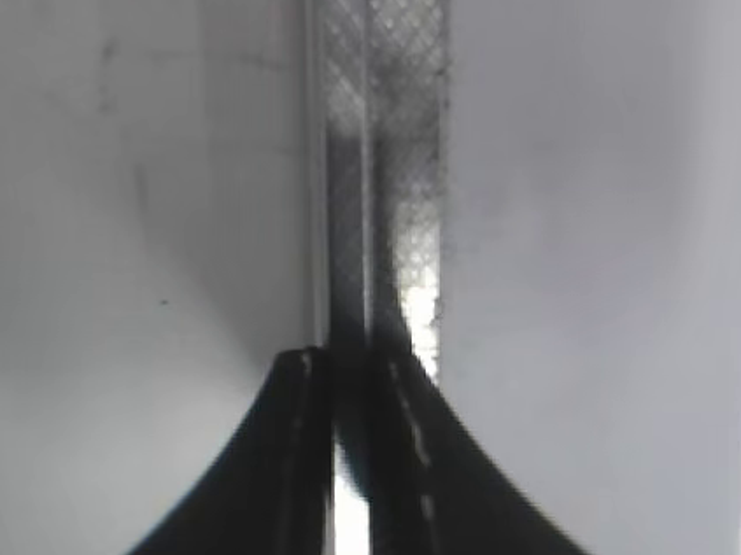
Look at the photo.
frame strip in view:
yes
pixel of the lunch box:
not in frame
